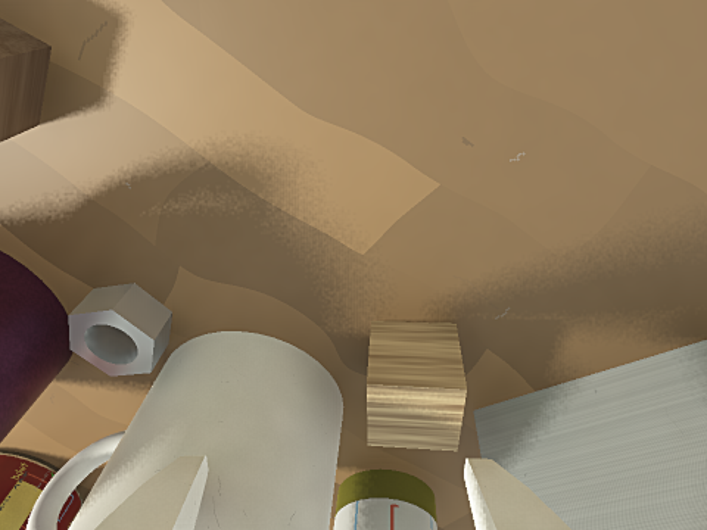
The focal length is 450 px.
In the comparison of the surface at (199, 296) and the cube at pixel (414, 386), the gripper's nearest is the cube at pixel (414, 386).
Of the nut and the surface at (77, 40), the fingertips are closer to the nut.
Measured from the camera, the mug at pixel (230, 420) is 150 millimetres away.
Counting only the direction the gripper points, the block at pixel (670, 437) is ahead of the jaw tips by 17 millimetres.
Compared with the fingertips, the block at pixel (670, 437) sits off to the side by 108 millimetres to the right.
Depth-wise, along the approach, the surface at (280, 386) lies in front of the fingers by 42 millimetres.
